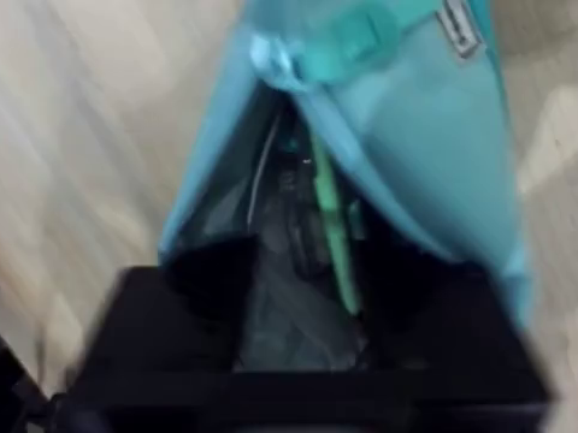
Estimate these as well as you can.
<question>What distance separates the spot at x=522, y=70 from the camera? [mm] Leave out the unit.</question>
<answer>184</answer>
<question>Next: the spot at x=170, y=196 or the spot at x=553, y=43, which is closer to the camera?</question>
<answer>spot at x=553, y=43</answer>
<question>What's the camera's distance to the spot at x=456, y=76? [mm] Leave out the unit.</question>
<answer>175</answer>
